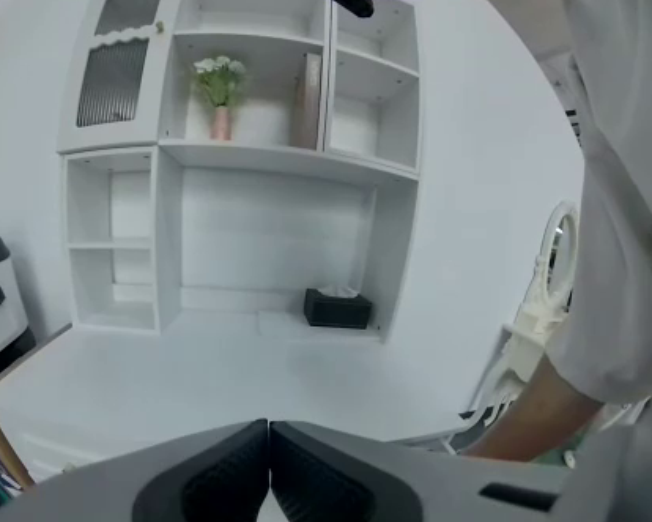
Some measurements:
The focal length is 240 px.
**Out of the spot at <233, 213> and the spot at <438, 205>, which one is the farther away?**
spot at <438, 205>

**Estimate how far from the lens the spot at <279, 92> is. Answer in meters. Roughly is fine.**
0.74

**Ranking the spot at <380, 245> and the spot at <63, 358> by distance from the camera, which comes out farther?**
spot at <380, 245>

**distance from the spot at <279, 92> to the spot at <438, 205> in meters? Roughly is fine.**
0.72

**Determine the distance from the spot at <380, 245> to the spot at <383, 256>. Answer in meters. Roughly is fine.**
0.05

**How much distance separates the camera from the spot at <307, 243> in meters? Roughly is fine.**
0.86

